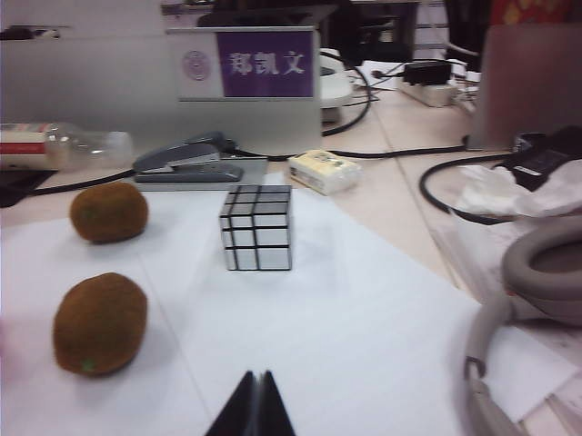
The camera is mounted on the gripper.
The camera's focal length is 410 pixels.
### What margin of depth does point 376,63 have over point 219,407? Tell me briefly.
My estimate is 0.856 m.

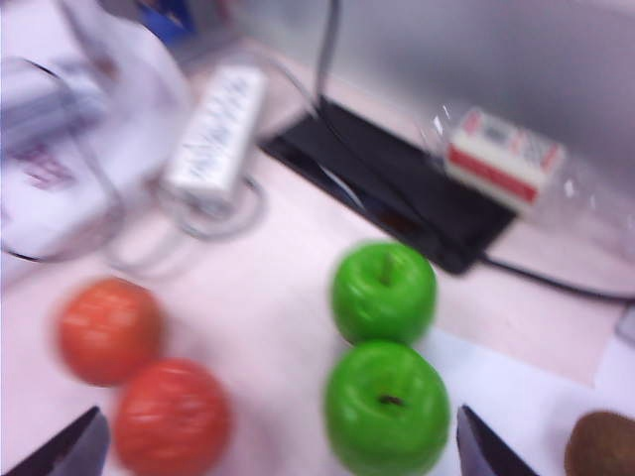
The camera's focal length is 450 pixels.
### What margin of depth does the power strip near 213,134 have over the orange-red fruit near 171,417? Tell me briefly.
My estimate is 0.197 m.

